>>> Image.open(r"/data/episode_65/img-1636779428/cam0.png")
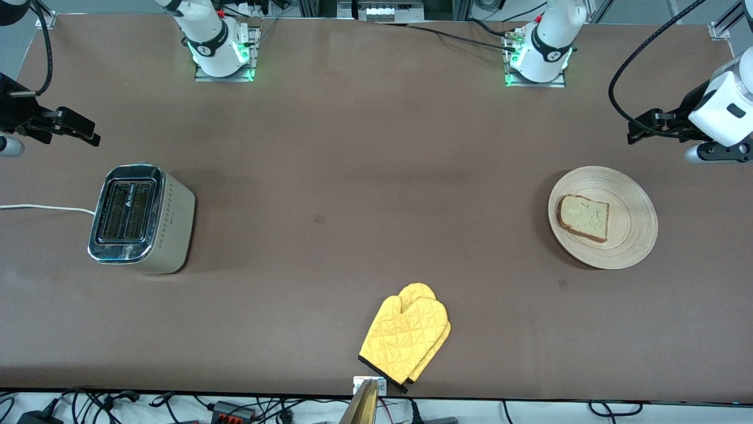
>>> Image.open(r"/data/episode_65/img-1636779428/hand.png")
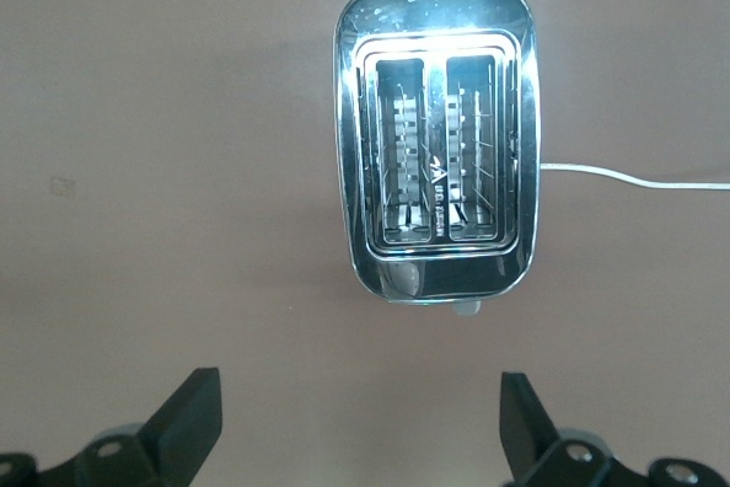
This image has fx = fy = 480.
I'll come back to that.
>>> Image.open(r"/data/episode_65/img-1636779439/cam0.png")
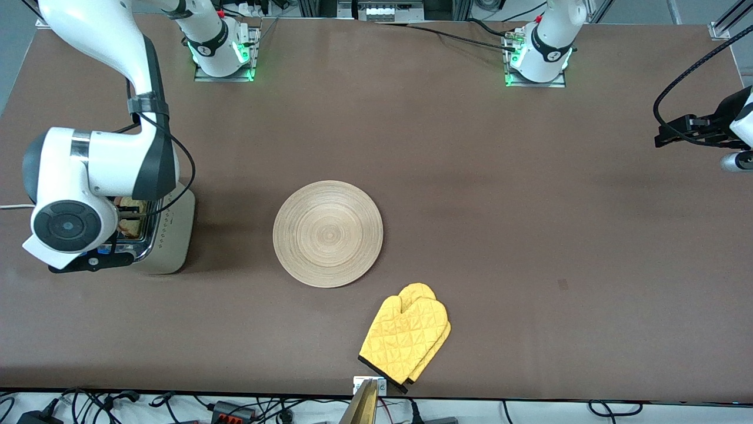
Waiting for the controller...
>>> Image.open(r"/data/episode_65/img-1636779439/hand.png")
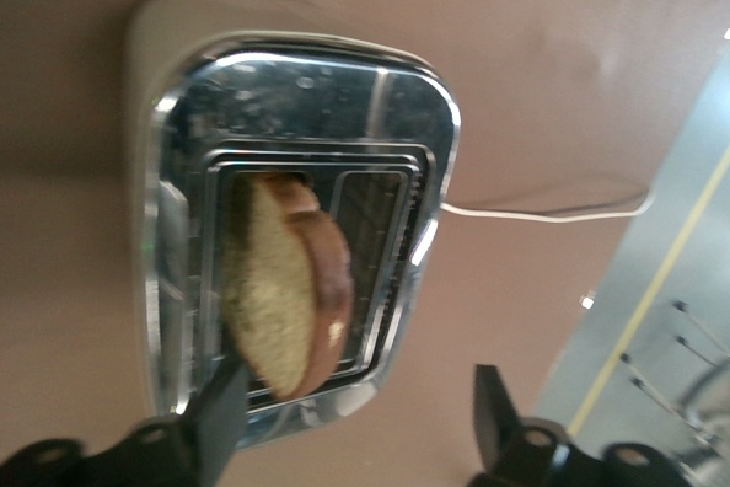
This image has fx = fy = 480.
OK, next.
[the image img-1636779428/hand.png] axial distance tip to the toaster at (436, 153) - 0.210 meters
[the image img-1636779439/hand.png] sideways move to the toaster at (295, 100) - left by 0.031 meters
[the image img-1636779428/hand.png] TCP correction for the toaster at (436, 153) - right by 0.043 meters, then up by 0.079 meters
